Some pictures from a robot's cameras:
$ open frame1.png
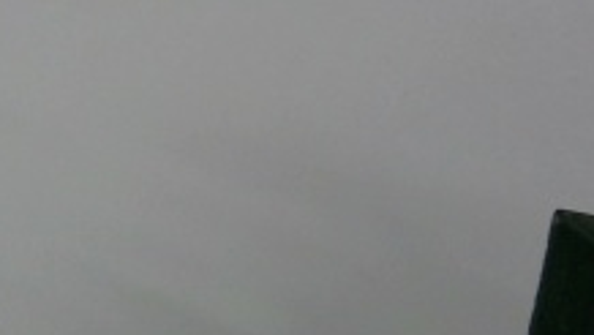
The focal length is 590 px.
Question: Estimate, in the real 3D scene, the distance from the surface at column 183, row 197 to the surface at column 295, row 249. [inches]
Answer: around 1.6 inches

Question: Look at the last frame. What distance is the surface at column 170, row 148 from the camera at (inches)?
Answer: around 8.3 inches

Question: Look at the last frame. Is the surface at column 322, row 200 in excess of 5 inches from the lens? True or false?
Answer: true

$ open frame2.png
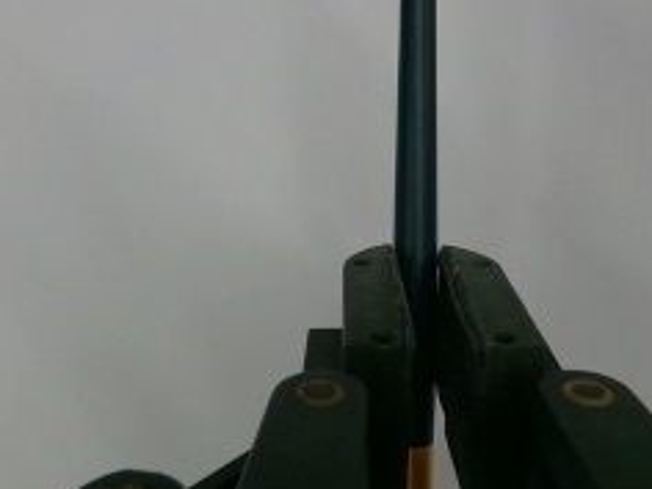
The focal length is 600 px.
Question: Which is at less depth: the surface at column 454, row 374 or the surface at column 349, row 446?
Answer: the surface at column 349, row 446

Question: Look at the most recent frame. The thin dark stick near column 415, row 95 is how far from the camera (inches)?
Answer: around 3.4 inches

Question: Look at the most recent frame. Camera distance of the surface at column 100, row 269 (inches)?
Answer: around 6.4 inches

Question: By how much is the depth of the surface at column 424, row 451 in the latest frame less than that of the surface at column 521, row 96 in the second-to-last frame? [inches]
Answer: 6.0 inches

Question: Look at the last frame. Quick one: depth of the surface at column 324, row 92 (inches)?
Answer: around 6.5 inches

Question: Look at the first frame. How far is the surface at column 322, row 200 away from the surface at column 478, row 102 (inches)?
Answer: around 3.1 inches

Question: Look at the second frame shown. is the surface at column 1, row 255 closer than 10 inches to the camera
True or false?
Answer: true

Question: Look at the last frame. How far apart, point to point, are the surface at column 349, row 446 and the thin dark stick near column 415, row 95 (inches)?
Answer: around 2.0 inches

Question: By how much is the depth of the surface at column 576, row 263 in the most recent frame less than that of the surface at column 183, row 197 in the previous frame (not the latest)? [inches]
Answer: 1.9 inches

